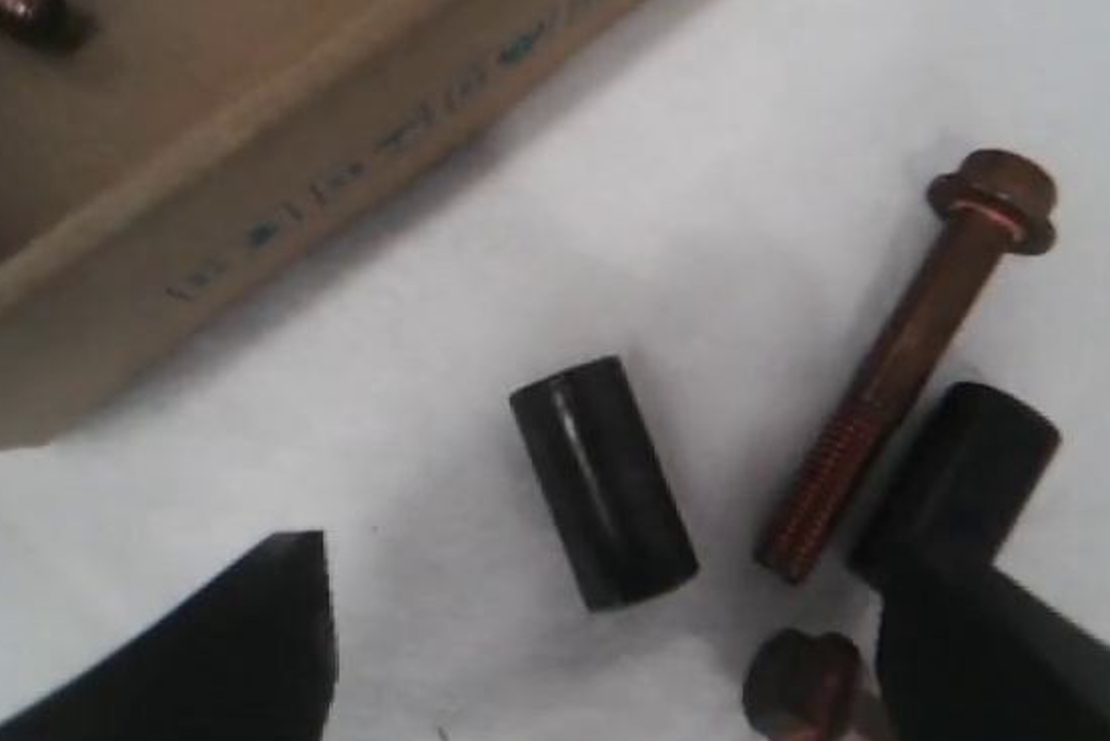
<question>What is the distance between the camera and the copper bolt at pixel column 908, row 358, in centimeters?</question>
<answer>14 centimeters or so.</answer>
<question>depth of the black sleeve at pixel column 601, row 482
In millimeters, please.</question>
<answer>Roughly 127 millimeters.</answer>
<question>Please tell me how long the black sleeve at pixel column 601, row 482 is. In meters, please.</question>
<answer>0.03 meters end to end.</answer>
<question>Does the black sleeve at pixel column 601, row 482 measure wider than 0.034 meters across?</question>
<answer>No.</answer>
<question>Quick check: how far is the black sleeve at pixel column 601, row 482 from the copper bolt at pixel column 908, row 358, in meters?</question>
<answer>0.05 meters</answer>
